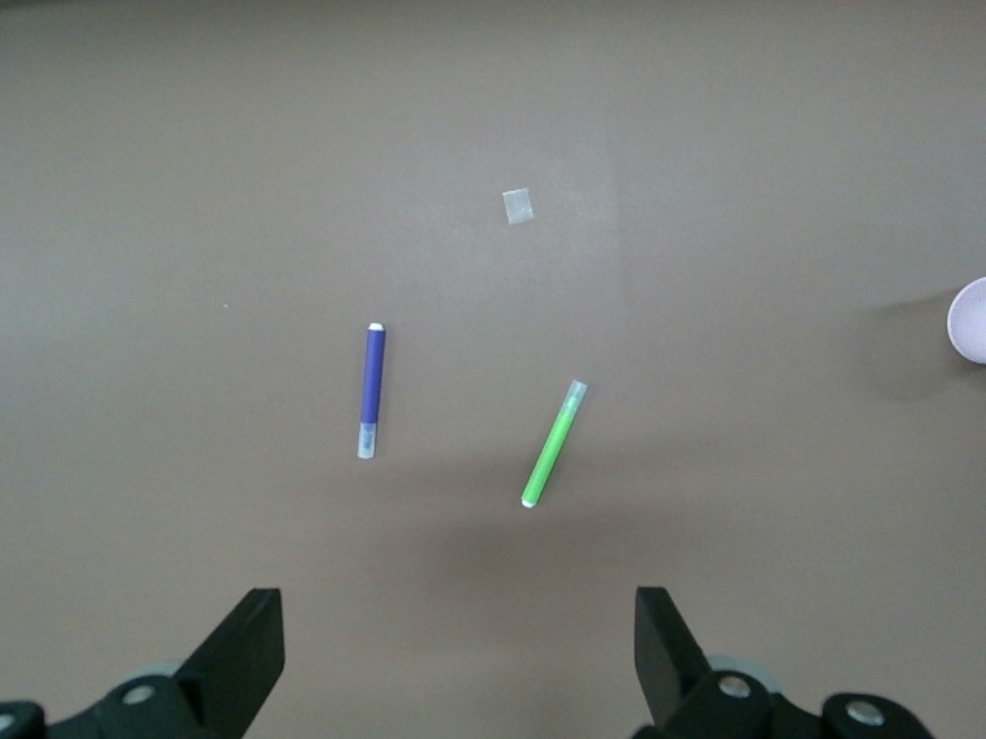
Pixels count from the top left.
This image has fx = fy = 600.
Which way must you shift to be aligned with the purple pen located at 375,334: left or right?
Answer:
Left.
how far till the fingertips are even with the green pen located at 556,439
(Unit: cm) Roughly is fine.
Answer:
Approximately 41 cm.
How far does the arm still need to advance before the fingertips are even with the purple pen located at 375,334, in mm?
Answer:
Approximately 420 mm.
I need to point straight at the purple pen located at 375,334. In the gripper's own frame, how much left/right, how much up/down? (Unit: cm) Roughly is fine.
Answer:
Left 11 cm, up 7 cm.
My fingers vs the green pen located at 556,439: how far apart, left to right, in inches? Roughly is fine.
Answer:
Right 3 in.
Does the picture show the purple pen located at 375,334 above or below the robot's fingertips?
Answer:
Above.
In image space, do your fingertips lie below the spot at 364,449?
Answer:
Yes.
